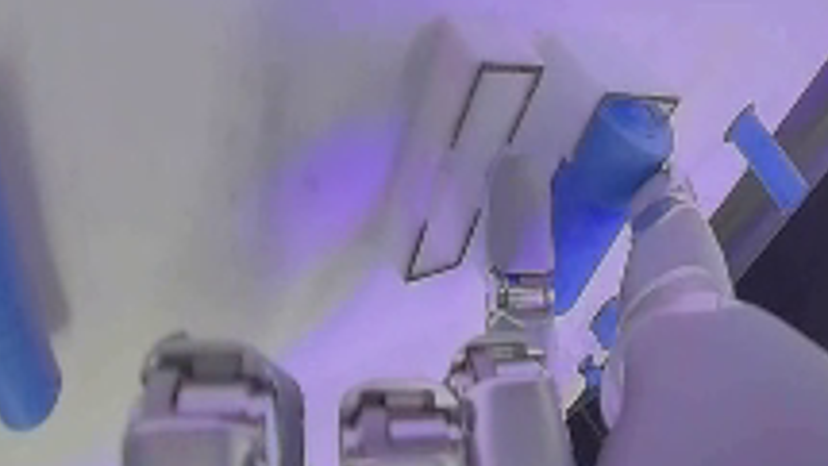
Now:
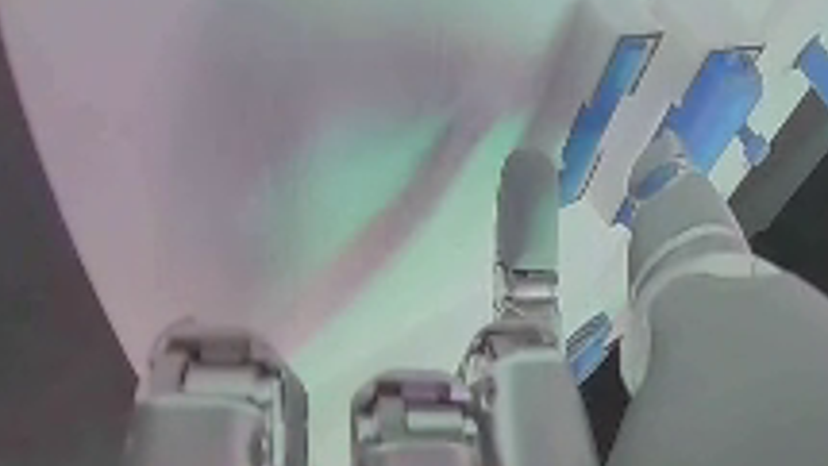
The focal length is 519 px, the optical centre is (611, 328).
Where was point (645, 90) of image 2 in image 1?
[526, 135]
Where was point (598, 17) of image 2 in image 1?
[464, 43]
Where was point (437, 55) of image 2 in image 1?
[256, 71]
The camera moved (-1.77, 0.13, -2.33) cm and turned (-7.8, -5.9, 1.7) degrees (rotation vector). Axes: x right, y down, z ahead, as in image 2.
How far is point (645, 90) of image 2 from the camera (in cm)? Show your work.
Same point in image 1: (526, 135)
Lens distortion: too large to triangulate
Estimated depth ≈ 13.8 cm
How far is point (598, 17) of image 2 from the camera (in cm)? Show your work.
Same point in image 1: (464, 43)
Lens distortion: too large to triangulate
Estimated depth ≈ 11.3 cm
